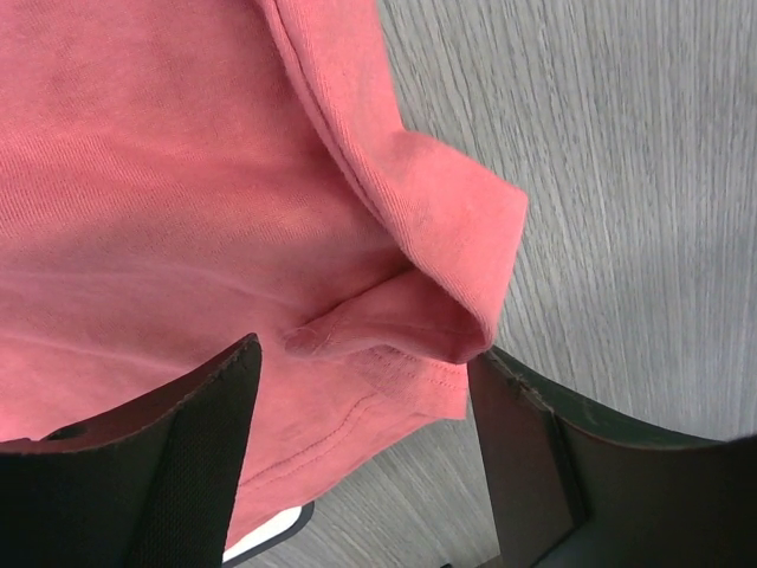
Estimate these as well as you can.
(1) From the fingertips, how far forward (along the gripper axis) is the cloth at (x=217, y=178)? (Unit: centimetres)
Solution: 1.8cm
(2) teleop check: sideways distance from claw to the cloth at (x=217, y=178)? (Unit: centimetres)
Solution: left by 3.9cm
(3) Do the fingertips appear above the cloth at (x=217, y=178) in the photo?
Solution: no
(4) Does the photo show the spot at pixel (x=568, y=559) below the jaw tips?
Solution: yes
